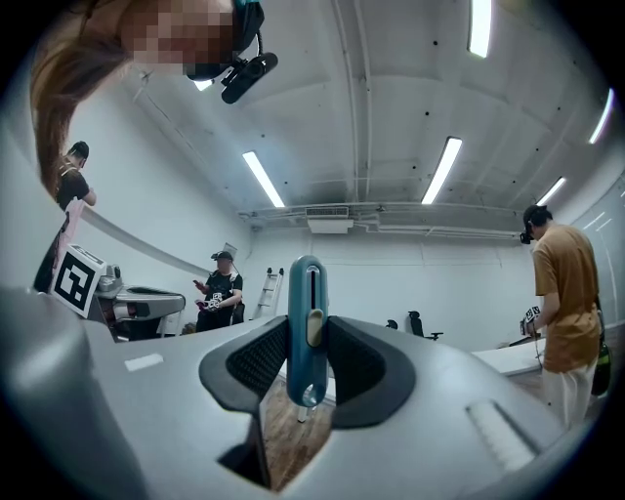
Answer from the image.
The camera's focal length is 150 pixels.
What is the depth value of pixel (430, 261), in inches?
99.5 inches
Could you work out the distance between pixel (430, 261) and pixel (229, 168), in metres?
4.327 metres
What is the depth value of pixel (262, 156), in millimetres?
2165 millimetres
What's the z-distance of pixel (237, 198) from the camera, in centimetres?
305.6 centimetres
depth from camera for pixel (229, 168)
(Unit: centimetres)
237.2 centimetres
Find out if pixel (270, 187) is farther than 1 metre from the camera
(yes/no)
yes
